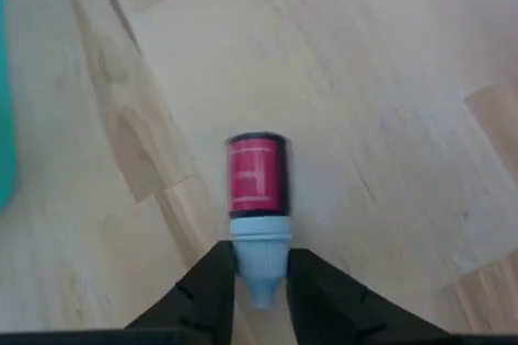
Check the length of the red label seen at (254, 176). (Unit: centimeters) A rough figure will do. 2 cm
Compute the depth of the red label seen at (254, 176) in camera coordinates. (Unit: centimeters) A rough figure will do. 10 cm
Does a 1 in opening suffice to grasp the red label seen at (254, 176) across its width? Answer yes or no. yes
